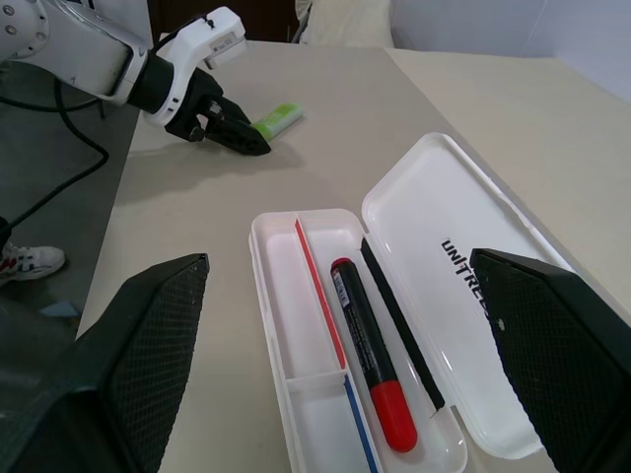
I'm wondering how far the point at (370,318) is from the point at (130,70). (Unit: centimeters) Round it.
26cm
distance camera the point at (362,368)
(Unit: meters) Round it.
0.24m
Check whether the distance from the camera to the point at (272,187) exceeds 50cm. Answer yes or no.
no
